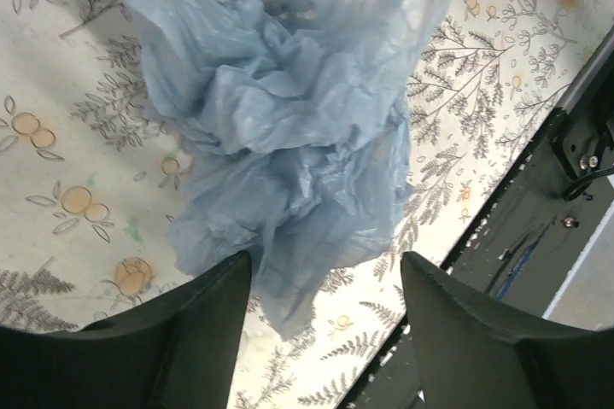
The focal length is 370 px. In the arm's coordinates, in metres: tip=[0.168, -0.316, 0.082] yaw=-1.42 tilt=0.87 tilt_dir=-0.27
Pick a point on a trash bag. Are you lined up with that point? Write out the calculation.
Trash bag: pixel (274, 74)
Going straight down, the gripper lands at: (327, 255)
Gap right in the image ≈ -0.020 m
Gap up in the image ≈ 0.071 m
Image right, in the arm's axes = (cos(yaw), sin(yaw)) = (cos(-1.42), sin(-1.42)) = (0.150, -0.989)
Image up, in the arm's axes = (-sin(yaw), cos(yaw)) = (0.989, 0.150)
Move = gap right · image right + gap up · image up = -0.020 · (0.150, -0.989) + 0.071 · (0.989, 0.150) = (0.067, 0.030) m
New position = tip + move = (0.168, -0.316) + (0.067, 0.030) = (0.235, -0.286) m
Length of the move = √(0.067² + 0.030²) = 0.073 m
Lined up (within 0.02 m)? 0.073 ≥ 0.02, so no
